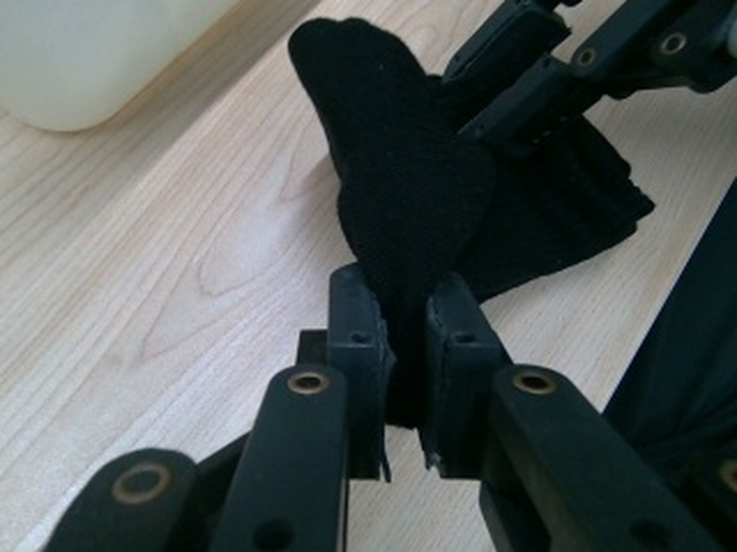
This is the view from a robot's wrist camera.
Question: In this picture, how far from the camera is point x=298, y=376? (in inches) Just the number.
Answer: 2.9

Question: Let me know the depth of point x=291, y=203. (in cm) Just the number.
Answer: 17.6

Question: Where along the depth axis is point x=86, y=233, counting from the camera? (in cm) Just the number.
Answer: 16.4

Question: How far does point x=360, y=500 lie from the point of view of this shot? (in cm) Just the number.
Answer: 15.0

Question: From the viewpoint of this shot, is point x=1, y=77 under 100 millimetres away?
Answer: No

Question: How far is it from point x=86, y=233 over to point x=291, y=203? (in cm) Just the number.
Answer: 7.1

